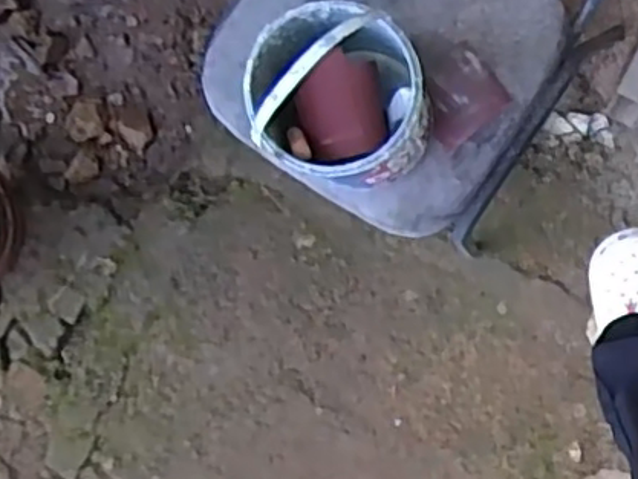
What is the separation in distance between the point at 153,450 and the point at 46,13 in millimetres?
832

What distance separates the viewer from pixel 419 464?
1.586 metres

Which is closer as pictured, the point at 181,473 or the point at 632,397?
the point at 632,397

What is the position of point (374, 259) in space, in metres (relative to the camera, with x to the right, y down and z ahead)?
(0.103, 0.035, 1.545)

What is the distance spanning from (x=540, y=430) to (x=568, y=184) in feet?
1.443

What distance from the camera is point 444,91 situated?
107.2cm

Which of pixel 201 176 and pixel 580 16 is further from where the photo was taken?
pixel 201 176

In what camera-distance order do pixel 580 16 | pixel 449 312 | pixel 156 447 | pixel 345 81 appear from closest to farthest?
pixel 345 81 → pixel 580 16 → pixel 449 312 → pixel 156 447

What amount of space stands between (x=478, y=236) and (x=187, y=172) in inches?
21.49

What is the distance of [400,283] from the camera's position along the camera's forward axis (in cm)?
154.5

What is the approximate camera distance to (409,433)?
1.579 metres

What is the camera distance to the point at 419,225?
109.1cm

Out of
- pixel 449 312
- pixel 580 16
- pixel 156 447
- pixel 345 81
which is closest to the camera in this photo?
pixel 345 81

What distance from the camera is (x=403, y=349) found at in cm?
156.7

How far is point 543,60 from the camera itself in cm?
104.6

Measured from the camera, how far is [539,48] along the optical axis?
1.051 m

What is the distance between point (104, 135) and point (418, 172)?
821 millimetres

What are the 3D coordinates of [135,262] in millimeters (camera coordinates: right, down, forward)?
(-327, 41, 1697)

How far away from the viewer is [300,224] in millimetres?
1567

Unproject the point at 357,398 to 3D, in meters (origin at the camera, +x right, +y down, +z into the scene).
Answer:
(0.077, 0.290, 1.611)

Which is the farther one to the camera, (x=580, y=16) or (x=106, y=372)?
(x=106, y=372)

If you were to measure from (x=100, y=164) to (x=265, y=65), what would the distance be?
0.848 metres

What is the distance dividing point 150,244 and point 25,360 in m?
0.332
